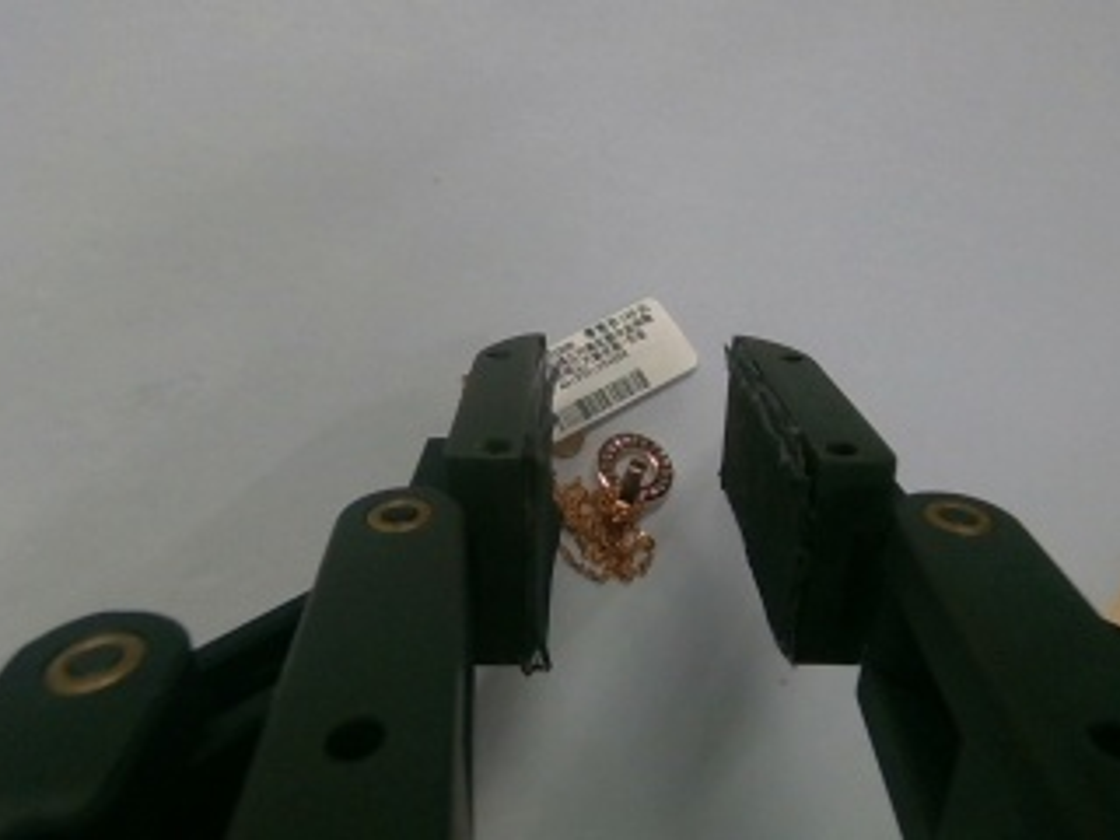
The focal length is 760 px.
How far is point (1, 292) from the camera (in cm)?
11.8
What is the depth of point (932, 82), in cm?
16.3
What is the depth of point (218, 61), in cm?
13.9
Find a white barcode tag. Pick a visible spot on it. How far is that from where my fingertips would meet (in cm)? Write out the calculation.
Where the fingertips would meet: at (621, 387), depth ≈ 10.8 cm
White barcode tag: at (628, 355), depth ≈ 12.7 cm
Forward = object depth - fingertip depth = 12.7 - 10.8 = 1.9 cm
Right of the fingertips ≈ 0.2 cm
Down from the fingertips ≈ -0.6 cm
Total distance = √(forward² + right² + down²) = √(1.9² + 0.2² + (-0.6)²) = 2.0 cm
